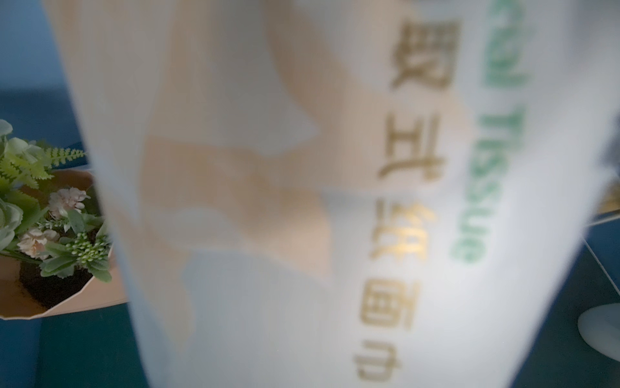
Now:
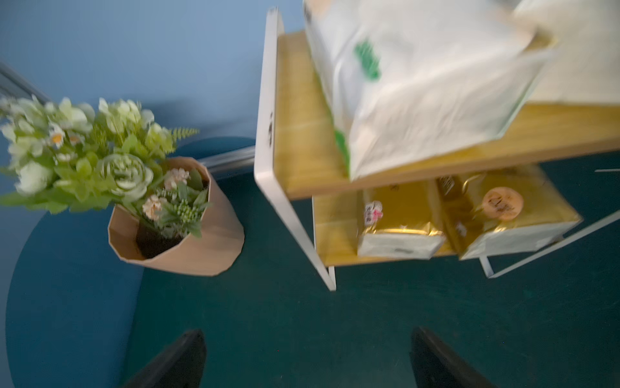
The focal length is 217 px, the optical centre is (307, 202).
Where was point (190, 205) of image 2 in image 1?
[91, 239]
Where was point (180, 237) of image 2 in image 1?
[85, 272]
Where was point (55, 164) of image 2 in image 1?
out of view
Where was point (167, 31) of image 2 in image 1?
out of view
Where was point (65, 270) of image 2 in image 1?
out of view
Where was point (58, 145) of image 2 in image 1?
out of view
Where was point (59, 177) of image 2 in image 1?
out of view
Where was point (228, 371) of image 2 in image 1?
out of view
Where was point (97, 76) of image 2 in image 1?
out of view
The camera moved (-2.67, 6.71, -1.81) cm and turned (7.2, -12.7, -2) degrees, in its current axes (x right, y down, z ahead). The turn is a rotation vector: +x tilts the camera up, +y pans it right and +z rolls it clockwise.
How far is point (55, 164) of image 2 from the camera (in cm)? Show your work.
Match in image 1: out of view, so can't triangulate
Estimated depth ~ 23.4 cm
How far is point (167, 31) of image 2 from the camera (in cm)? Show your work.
Match in image 1: out of view, so can't triangulate
Estimated depth ~ 34.5 cm
